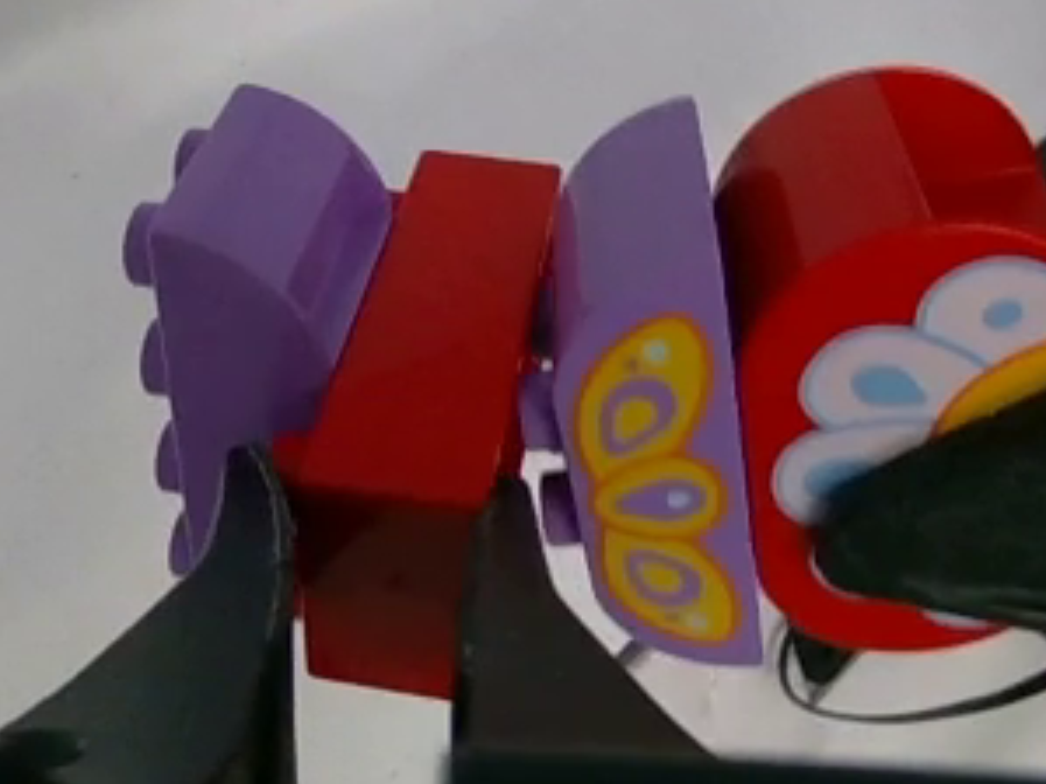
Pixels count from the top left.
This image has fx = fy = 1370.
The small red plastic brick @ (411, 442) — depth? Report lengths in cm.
13.6 cm.

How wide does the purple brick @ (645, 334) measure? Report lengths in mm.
Around 18 mm across.

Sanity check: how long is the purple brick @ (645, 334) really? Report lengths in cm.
around 6.1 cm

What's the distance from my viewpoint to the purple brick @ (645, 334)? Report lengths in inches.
The camera is 5.3 in from the purple brick @ (645, 334).

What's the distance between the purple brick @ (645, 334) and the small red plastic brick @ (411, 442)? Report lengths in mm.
About 25 mm, straight-line.

